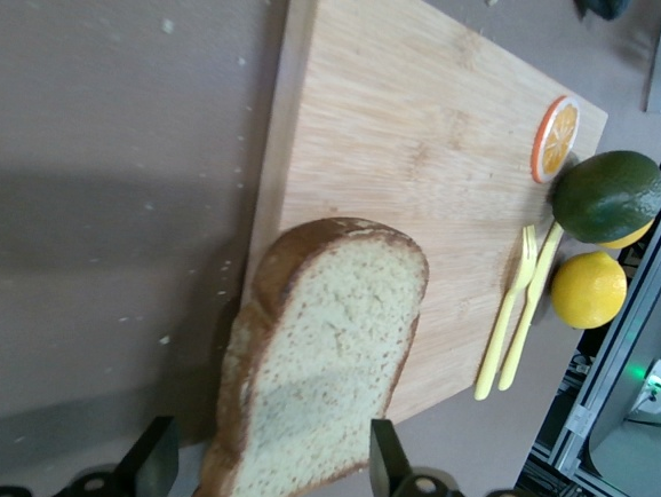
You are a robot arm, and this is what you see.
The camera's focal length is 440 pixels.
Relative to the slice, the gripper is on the left.
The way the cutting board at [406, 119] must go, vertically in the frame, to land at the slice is down.
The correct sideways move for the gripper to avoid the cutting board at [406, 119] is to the left.
